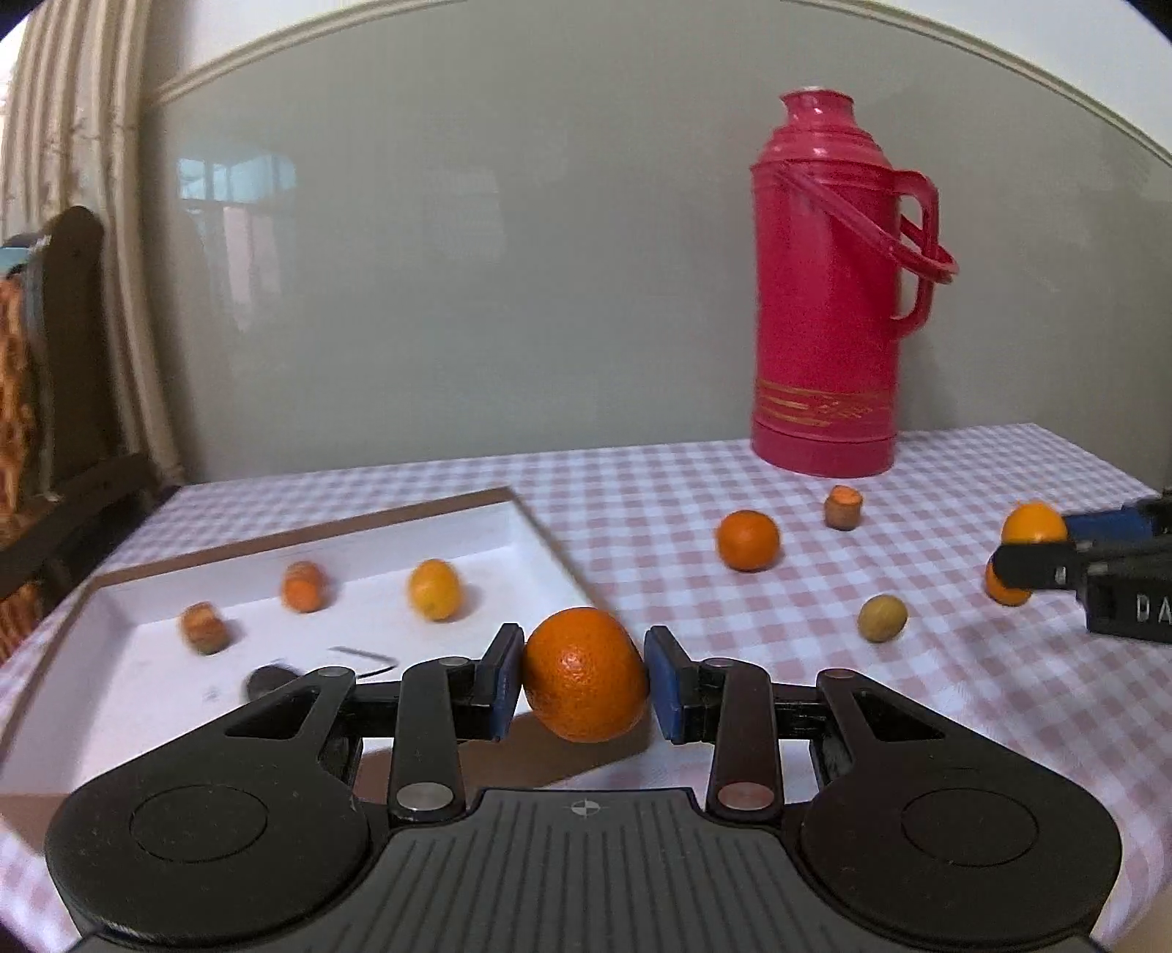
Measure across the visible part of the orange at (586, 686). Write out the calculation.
True size: about 3.6 cm
Edge pixels: (567, 609), (600, 742)
Apparent size = sqrt((600 - 567)^2 + (742 - 609)^2) = 137 px
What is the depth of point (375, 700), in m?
0.090
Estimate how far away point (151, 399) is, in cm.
52.2
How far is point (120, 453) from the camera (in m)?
0.512
